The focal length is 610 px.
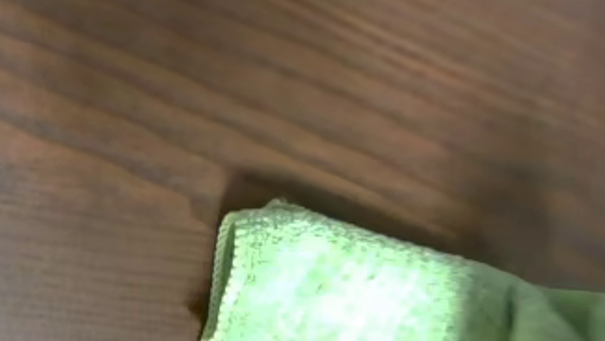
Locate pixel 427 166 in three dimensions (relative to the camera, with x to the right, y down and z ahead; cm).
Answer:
(5.1, -0.1, 26.1)

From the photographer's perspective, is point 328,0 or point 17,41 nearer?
point 17,41

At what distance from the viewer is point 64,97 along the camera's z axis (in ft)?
0.60

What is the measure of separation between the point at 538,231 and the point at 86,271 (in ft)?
0.69

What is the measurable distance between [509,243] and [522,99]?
6.5 cm

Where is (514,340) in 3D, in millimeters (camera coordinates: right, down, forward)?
(82, 67, 247)

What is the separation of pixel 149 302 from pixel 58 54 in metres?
0.09

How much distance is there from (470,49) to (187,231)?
14.5 centimetres

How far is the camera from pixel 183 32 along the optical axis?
20.2 cm

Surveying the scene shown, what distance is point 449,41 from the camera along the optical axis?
0.26 metres

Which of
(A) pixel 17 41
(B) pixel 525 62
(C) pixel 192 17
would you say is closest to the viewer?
(A) pixel 17 41

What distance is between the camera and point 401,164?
25.4 centimetres

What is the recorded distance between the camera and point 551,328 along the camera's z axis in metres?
0.24

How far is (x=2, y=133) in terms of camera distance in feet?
0.57

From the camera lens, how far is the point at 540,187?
29.8 centimetres

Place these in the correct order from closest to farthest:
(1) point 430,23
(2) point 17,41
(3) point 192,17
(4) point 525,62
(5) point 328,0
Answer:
(2) point 17,41 < (3) point 192,17 < (5) point 328,0 < (1) point 430,23 < (4) point 525,62

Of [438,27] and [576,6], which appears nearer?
[438,27]

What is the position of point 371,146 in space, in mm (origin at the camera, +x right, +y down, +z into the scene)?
(26, -9, 246)

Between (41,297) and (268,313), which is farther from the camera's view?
(268,313)

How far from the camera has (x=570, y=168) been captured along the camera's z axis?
30.7cm

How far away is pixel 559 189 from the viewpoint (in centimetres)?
30.4

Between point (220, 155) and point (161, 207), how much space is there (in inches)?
1.11

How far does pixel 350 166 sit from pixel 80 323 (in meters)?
0.12
